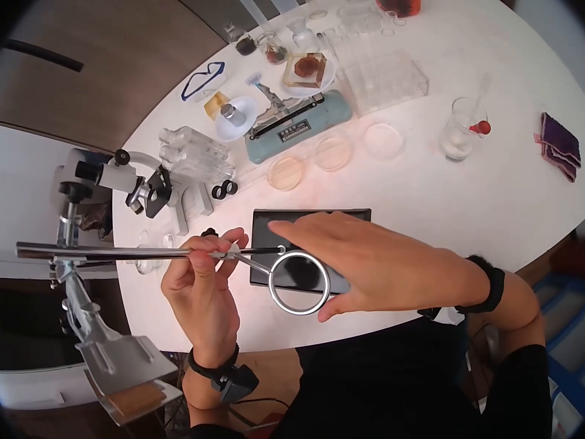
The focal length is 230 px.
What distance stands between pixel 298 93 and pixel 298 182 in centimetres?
14.4

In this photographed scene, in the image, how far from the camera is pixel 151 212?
37.2 cm

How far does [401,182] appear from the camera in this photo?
297 mm

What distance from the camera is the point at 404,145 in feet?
0.979

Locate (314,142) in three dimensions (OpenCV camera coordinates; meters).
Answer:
(0.036, -0.128, 0.357)

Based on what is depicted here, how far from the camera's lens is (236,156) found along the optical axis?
42.3 centimetres

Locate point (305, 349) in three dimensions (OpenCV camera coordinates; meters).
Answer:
(0.031, 0.335, 0.510)

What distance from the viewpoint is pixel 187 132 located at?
0.331 m

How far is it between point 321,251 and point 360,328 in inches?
8.26

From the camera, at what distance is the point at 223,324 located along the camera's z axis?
18.9cm

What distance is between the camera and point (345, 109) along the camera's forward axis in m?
0.329

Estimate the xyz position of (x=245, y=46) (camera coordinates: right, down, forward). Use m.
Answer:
(-0.123, -0.446, 0.443)

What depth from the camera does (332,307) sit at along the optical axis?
19.8 centimetres

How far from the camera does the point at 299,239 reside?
0.611 ft

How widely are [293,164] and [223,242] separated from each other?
21.8 centimetres
